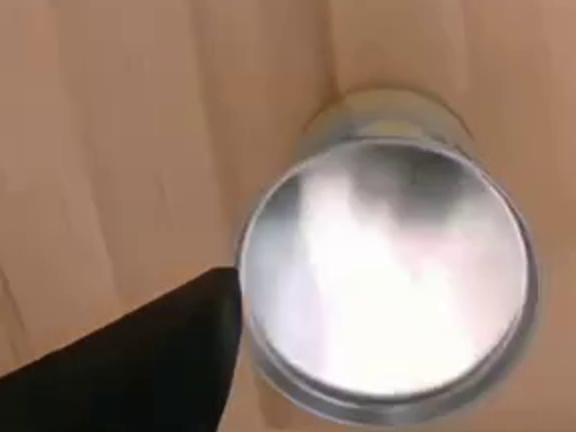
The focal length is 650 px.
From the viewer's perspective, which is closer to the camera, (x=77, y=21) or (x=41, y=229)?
(x=77, y=21)

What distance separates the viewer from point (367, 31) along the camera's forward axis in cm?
21.4

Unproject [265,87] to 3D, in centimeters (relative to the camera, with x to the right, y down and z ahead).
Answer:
(-0.7, -4.4, 22.5)

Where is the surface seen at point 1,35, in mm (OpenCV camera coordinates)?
(-94, -61, 235)

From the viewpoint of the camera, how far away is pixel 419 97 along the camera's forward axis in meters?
0.21

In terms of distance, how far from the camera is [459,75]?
0.21 meters

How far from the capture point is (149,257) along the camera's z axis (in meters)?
0.25

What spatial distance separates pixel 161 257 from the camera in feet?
0.82

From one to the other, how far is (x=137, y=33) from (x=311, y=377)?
0.437 feet

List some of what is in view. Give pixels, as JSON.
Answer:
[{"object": "silvery-topped can", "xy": [387, 281]}]

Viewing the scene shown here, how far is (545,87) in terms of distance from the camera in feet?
0.69

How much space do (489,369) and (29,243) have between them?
177 mm

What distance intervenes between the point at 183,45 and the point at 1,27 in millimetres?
61

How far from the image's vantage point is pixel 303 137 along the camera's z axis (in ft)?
0.75

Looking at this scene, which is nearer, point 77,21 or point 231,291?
point 231,291

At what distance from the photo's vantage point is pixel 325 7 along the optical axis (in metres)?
0.21

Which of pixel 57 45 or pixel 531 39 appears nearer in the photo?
pixel 531 39

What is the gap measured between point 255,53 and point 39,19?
0.238 feet
